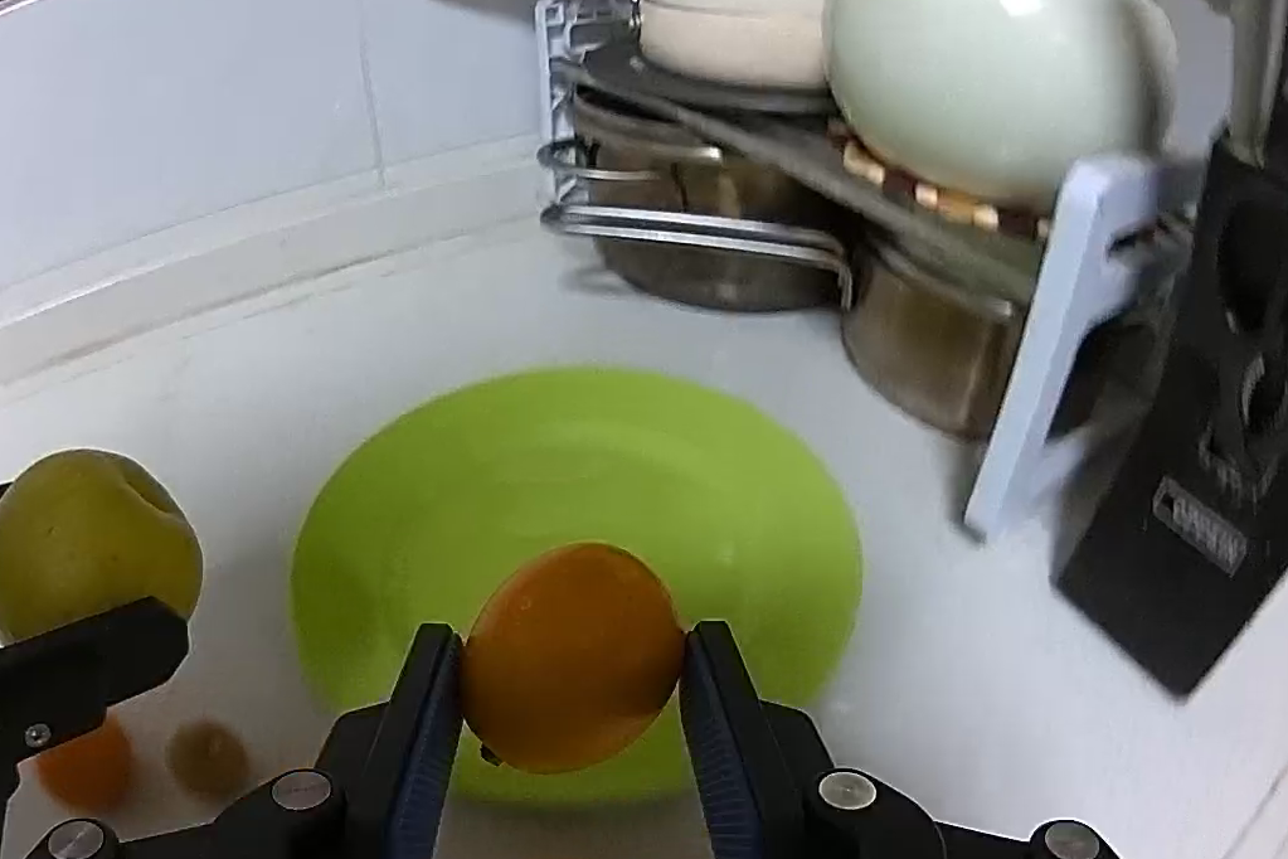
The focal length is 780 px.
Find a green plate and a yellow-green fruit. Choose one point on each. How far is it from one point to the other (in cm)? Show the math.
Green plate: at (508, 469), depth ≈ 34.6 cm
Yellow-green fruit: at (88, 537), depth ≈ 12.4 cm
Offset across the image ≈ 6.1 cm
Depth offset = 34.6 - 12.4 = 22.2 cm
Straight-line distance = sqrt(offset across the image^2 + depth offset^2) = sqrt(6.1^2 + 22.2^2) = 23.0 cm
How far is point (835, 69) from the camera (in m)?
0.284
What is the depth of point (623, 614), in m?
0.110
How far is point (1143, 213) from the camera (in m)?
0.209
